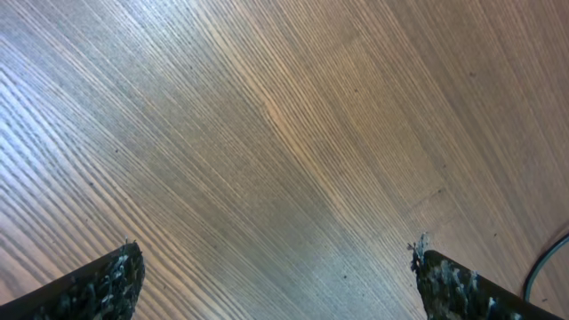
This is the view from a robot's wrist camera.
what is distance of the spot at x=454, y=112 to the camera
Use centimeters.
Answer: 26.2
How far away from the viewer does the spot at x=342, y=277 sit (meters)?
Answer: 0.278
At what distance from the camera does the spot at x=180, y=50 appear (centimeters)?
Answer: 20.9
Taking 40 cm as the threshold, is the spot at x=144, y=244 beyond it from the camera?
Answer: Nope
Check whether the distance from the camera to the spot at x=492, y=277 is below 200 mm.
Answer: Nope
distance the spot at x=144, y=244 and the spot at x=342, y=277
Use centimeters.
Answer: 18.2
